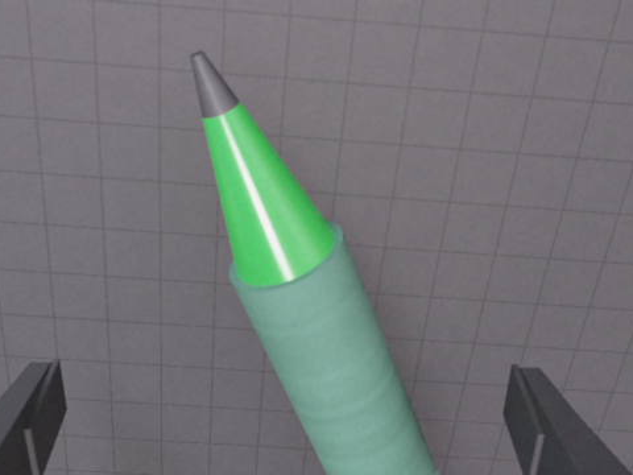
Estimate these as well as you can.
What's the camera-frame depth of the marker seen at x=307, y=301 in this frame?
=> 4 in
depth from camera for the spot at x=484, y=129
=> 4 in
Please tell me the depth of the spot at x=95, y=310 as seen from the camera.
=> 5 in
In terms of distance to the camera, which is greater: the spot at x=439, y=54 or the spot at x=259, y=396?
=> the spot at x=259, y=396
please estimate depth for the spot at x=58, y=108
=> 4 in
